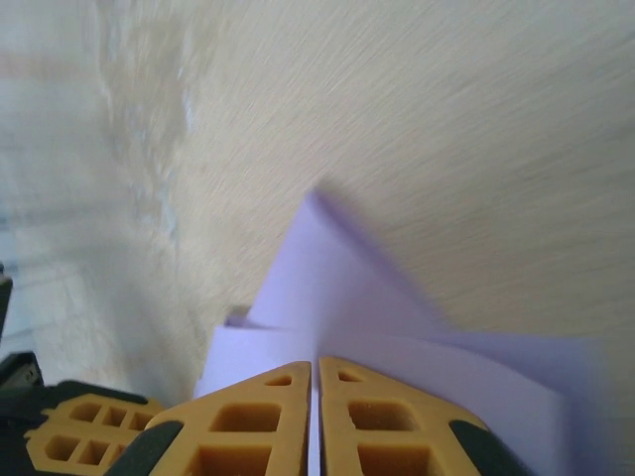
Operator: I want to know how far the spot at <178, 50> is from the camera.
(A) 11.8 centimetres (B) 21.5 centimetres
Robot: (A)
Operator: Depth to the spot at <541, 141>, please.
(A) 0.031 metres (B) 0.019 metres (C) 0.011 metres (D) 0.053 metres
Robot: (D)
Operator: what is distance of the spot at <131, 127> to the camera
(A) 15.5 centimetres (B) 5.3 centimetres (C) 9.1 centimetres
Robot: (A)
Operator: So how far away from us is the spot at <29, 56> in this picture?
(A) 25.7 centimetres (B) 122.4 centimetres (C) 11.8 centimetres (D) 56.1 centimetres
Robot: (A)
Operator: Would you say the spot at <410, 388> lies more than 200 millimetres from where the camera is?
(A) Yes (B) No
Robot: (B)
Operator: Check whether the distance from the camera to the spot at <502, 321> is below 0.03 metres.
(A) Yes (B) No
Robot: (B)
